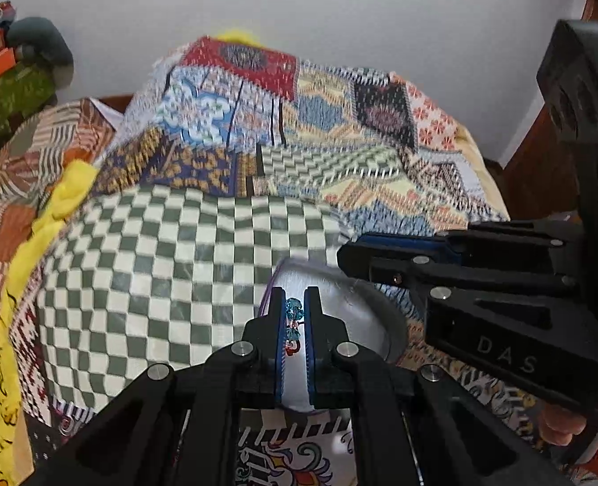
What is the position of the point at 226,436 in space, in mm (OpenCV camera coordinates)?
(-16, 43, 48)

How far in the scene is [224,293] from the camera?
0.605ft

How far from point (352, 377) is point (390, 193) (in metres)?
0.262

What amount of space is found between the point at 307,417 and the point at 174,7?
139.1cm

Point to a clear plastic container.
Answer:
[363,319]

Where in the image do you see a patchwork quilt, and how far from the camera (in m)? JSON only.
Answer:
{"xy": [296, 119], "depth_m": 0.458}

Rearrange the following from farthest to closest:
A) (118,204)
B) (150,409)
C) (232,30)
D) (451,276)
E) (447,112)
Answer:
1. (447,112)
2. (232,30)
3. (118,204)
4. (451,276)
5. (150,409)

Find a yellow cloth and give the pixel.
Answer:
(36, 225)

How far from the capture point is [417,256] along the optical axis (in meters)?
0.105

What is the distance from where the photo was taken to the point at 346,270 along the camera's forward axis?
134 millimetres

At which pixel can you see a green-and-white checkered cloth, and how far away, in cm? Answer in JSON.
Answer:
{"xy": [163, 252], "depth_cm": 17.9}

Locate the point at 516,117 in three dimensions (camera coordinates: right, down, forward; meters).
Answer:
(1.601, -0.888, 1.361)

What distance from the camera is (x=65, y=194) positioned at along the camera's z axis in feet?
0.962

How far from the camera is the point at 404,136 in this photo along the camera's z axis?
0.527 metres

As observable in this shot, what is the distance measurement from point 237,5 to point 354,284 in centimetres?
125.5

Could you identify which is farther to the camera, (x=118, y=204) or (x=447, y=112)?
(x=447, y=112)

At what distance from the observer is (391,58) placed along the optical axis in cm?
109.9

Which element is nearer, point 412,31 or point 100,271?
point 100,271

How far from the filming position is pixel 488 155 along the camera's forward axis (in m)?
1.686

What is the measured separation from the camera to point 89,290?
14.6cm

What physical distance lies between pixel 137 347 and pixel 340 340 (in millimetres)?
131
